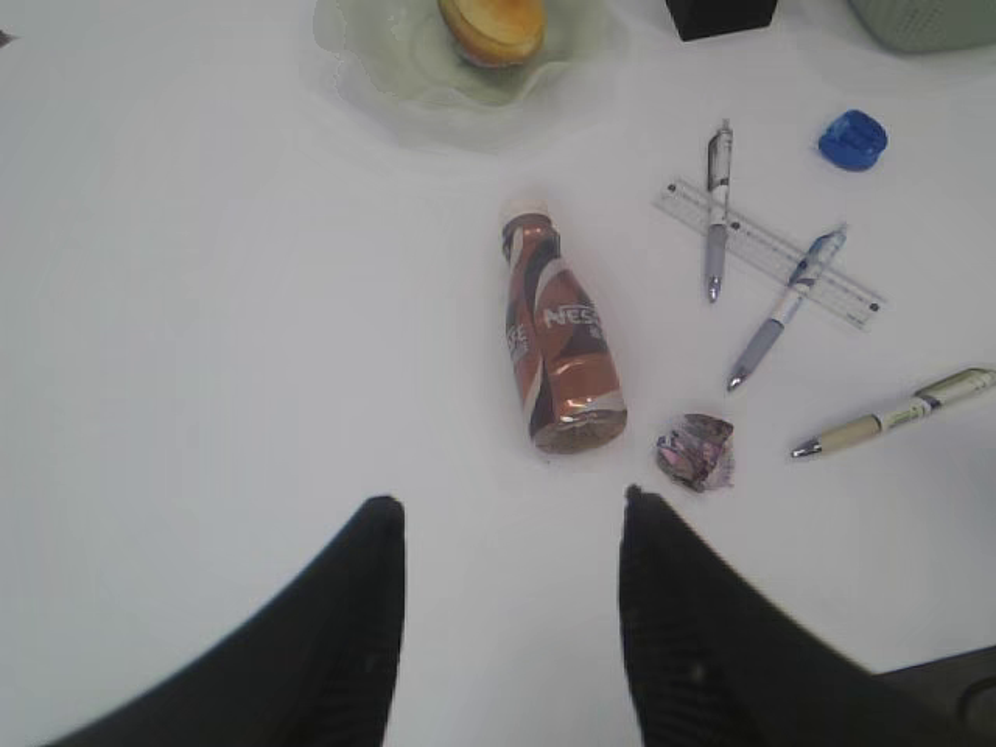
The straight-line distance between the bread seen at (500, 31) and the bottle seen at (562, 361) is 25.3 cm.
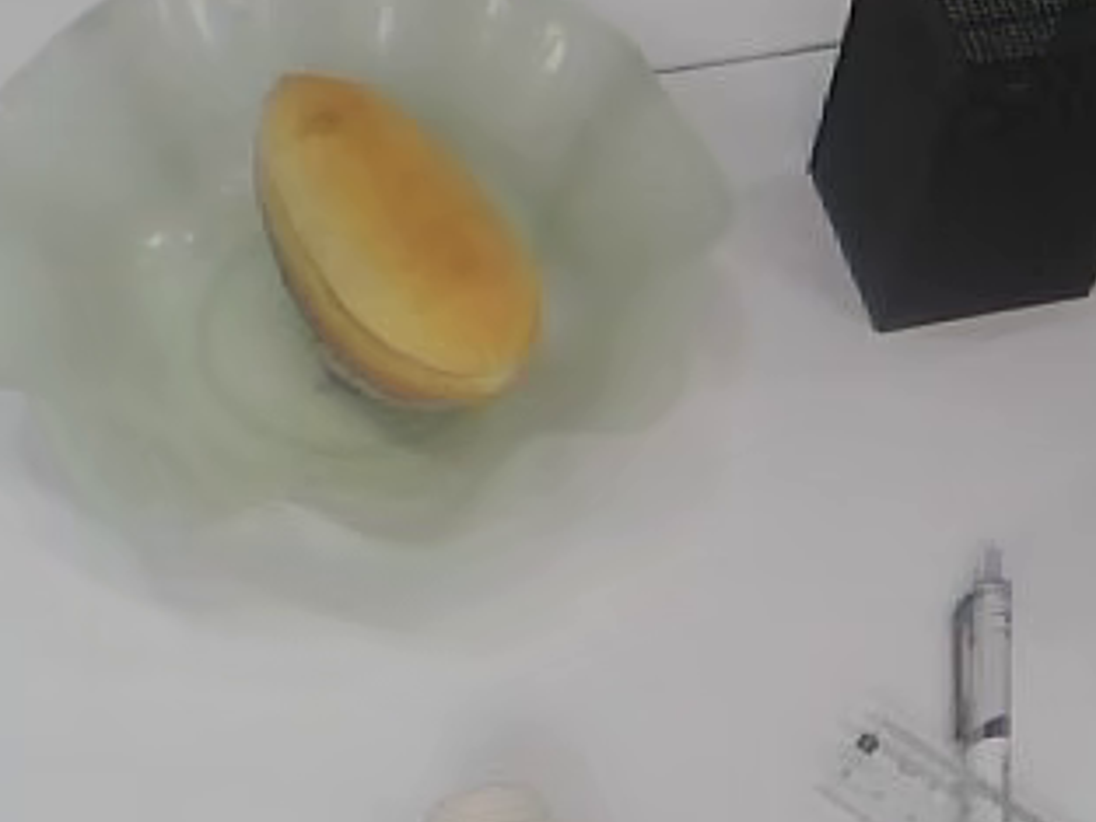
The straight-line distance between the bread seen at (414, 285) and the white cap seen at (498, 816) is 14.8 cm.
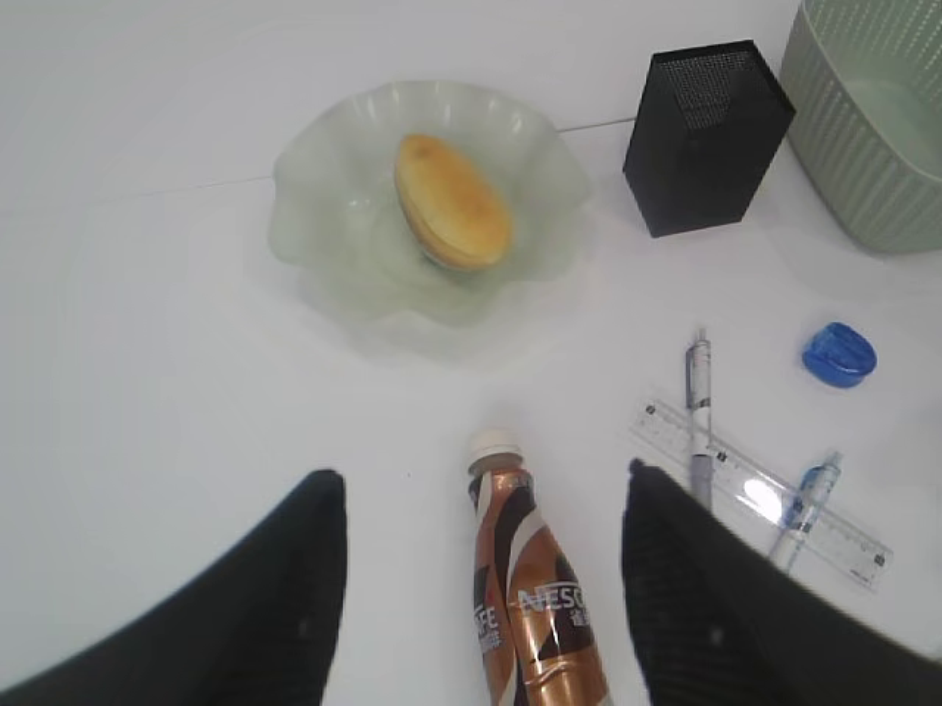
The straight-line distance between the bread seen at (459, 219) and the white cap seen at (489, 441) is 14.9 cm.
